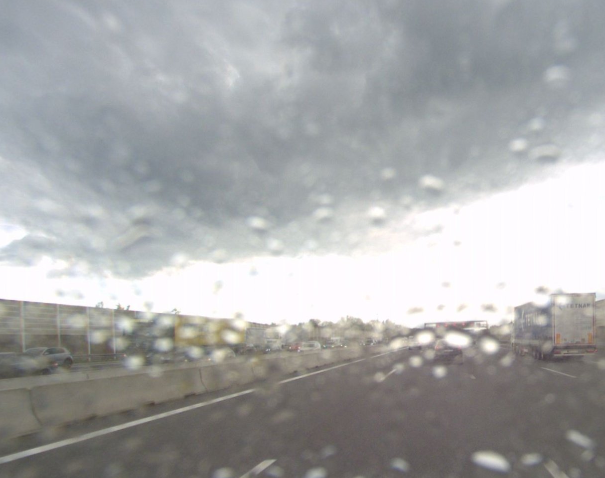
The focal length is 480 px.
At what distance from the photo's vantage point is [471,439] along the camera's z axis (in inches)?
250

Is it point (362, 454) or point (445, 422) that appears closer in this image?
point (362, 454)

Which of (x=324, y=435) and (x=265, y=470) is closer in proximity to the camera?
(x=265, y=470)

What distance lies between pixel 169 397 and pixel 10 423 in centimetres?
455

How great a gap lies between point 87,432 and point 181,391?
4.96 metres

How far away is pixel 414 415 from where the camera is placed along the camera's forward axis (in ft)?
28.9

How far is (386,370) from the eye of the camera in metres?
22.5

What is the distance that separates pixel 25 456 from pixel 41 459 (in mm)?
326

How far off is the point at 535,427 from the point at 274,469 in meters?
4.27

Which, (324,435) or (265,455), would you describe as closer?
(265,455)

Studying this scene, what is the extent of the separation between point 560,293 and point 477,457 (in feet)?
73.2

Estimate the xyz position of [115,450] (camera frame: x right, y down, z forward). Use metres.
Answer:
(-2.62, 3.04, 7.50)

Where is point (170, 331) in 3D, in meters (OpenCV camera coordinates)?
(-9.77, 7.27, 40.99)

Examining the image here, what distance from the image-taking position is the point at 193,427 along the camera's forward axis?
29.3 ft

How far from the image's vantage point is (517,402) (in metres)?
9.67

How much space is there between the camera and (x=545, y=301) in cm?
2672

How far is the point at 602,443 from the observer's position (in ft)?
18.0

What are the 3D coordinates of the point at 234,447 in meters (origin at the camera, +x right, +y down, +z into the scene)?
(-0.96, 2.97, 7.08)

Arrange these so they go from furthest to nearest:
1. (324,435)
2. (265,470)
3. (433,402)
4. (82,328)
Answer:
(82,328) > (433,402) > (324,435) > (265,470)

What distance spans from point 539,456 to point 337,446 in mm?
2842

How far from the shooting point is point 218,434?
322 inches

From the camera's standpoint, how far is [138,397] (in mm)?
12320

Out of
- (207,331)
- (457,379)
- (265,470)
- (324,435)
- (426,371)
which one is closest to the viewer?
(265,470)
